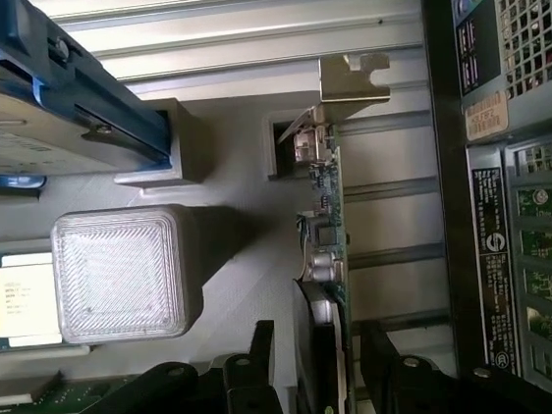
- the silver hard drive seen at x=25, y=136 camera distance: 5.0 inches.
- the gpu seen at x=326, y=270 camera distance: 5.9 inches.
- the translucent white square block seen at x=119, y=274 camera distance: 3.2 inches.
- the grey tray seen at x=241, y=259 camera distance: 8.6 inches.
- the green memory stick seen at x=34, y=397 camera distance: 7.8 inches.
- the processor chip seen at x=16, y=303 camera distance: 8.1 inches.
